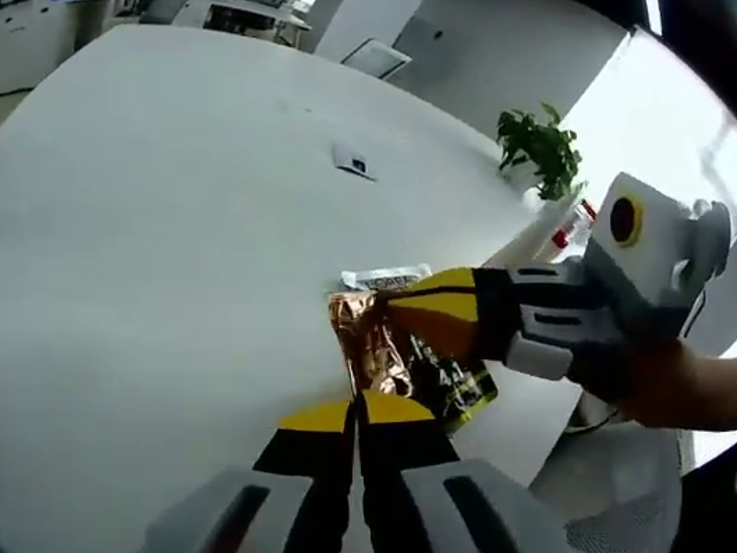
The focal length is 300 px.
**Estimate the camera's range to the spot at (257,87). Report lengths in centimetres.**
41 centimetres

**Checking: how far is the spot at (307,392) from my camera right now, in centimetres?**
18 centimetres

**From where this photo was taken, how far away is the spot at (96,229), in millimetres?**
146 millimetres

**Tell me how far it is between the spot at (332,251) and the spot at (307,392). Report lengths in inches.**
5 inches

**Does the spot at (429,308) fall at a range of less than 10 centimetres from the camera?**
No

